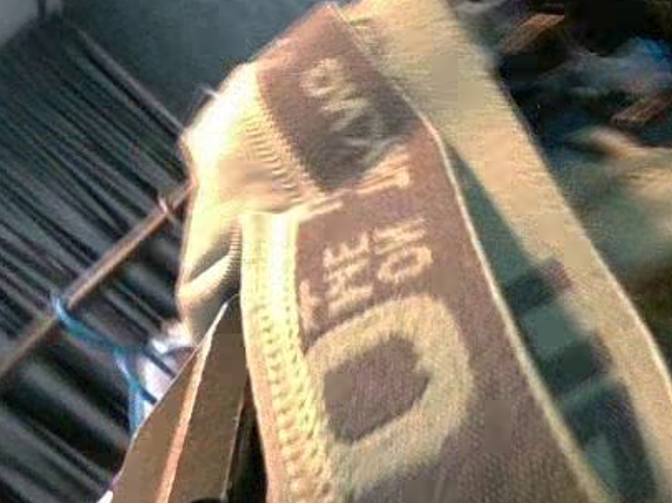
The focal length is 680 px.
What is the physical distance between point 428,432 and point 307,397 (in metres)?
0.013

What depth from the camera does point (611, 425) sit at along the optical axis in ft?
0.225

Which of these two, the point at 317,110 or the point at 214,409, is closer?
the point at 214,409

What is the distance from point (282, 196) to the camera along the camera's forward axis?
10.4 centimetres

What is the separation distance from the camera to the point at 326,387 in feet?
0.235

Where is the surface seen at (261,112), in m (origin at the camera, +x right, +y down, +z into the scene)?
(-0.013, -0.024, 0.113)

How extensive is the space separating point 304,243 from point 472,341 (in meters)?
0.028

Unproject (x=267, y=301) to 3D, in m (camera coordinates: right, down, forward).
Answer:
(-0.008, 0.006, 0.080)

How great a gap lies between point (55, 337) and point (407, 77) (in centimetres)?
75.9

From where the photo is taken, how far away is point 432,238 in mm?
79

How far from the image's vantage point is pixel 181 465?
70 mm

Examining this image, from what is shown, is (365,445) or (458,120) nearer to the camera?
(365,445)

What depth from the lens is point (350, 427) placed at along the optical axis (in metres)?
0.069

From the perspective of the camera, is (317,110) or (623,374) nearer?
(623,374)

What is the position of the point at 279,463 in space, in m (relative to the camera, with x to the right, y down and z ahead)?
(-0.006, 0.021, 0.069)

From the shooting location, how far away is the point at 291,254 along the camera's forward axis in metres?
0.087

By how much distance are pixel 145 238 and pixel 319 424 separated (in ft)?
2.465

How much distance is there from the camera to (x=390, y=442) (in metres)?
0.068

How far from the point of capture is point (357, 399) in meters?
0.070
